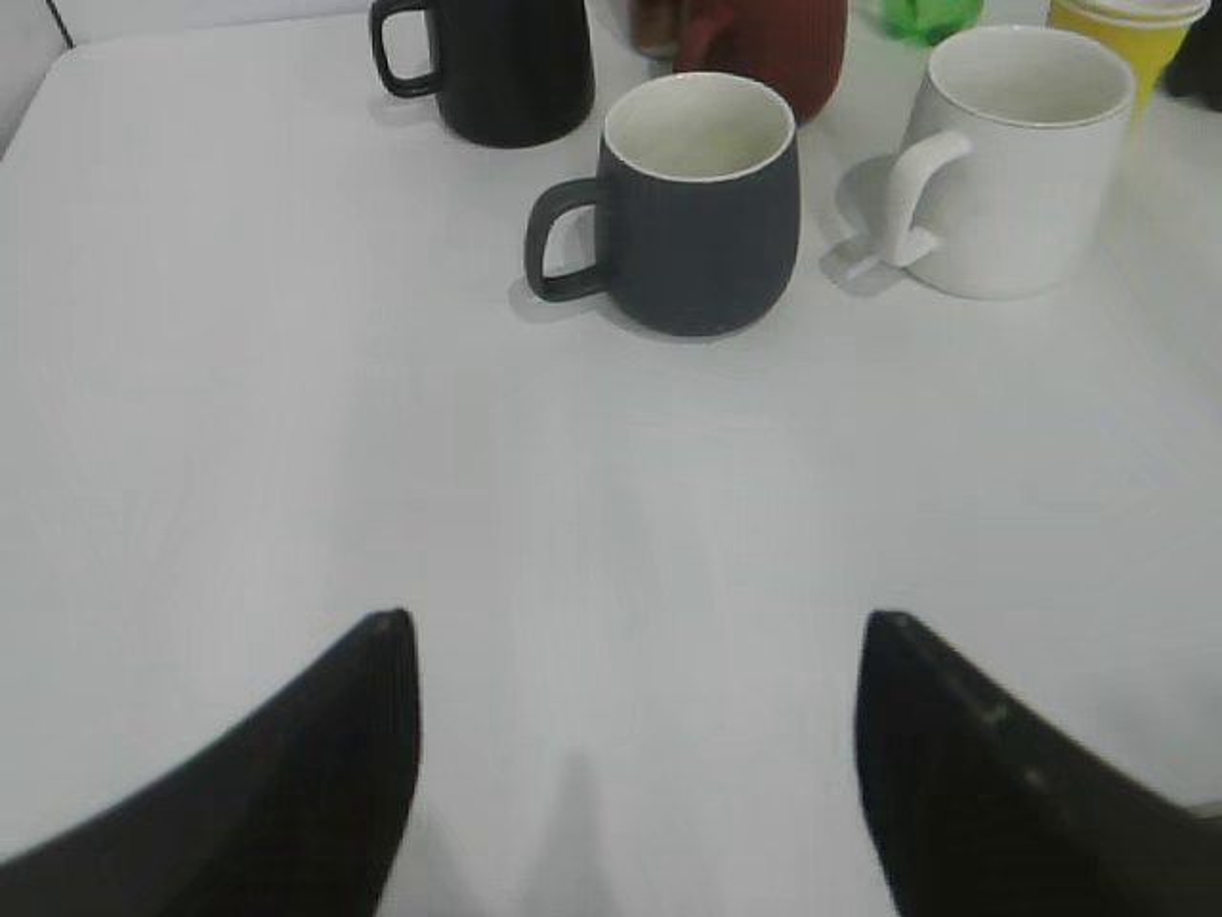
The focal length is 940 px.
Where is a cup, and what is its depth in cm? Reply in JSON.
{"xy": [694, 195], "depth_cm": 35.3}
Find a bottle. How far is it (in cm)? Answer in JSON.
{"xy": [652, 29], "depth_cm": 56.7}
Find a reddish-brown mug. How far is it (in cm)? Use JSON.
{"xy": [778, 42], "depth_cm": 47.2}
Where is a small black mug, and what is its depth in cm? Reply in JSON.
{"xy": [510, 77], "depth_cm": 48.8}
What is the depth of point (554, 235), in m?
0.46
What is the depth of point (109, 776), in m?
0.29
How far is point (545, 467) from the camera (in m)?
0.37
